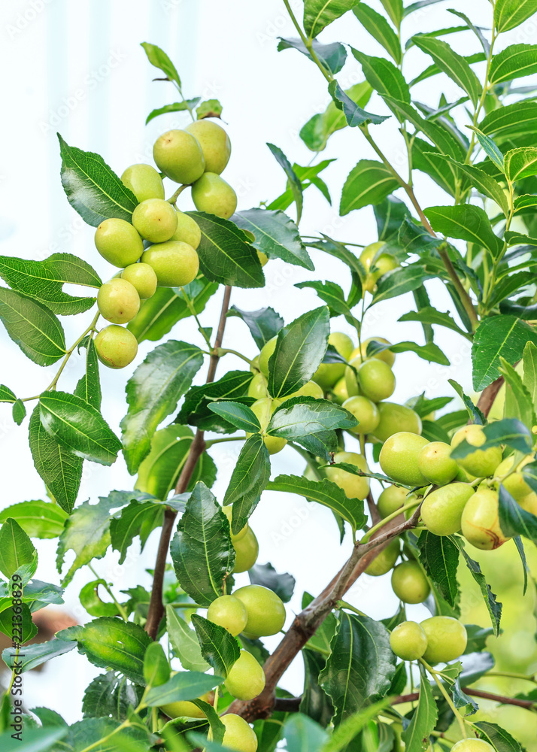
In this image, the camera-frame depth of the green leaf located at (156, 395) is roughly 52.5 centimeters.
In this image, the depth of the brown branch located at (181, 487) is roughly 54.7 centimeters.
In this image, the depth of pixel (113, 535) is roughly 49.8 centimeters.
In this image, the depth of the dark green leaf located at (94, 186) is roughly 47.2 centimeters.
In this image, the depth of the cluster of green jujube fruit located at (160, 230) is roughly 46.3 centimeters.
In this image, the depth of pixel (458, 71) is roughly 55.7 centimeters.
